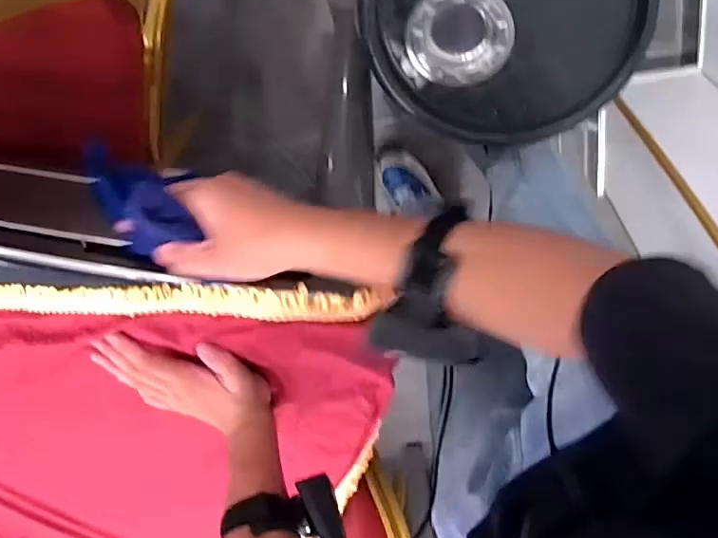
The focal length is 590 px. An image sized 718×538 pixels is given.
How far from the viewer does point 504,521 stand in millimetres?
559

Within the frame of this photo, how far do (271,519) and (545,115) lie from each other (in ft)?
1.95

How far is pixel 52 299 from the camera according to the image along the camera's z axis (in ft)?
1.48

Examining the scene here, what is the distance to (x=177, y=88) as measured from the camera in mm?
972

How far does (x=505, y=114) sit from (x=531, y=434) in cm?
41.2

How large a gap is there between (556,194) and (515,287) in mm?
455

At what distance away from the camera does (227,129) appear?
110.3cm

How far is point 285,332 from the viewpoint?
18.86 inches

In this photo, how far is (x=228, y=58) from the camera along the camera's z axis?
108.7cm

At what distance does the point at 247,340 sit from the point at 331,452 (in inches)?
8.61

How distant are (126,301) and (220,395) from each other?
4.84 inches

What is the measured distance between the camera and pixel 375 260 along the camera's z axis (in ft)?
1.54

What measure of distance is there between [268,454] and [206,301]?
0.17 meters

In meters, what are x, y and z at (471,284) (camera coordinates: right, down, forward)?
(0.072, 0.011, 0.374)

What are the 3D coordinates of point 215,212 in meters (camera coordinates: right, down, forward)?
(-0.107, -0.040, 0.427)

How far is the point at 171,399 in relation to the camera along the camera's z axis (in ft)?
1.71

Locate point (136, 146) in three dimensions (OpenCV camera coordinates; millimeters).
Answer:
(-295, -151, 719)

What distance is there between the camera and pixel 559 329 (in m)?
0.33
